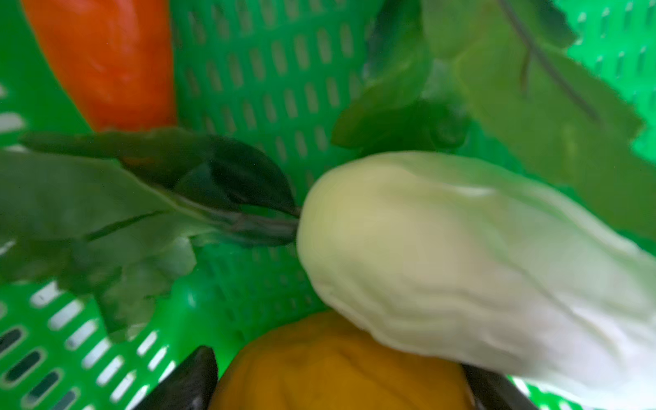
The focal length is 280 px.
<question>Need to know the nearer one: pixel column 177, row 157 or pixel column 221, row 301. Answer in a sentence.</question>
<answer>Pixel column 177, row 157 is nearer.</answer>
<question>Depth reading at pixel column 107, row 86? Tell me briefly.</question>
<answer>Roughly 6.5 cm from the viewpoint.</answer>
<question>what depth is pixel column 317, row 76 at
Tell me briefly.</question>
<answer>Somewhere near 8.3 cm.</answer>
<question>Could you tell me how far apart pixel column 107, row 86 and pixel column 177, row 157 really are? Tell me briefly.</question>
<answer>Roughly 2.0 cm in a straight line.</answer>
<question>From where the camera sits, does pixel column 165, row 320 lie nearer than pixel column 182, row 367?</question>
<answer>No.</answer>
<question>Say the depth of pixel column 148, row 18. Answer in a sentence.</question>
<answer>It's 6.4 cm away.</answer>
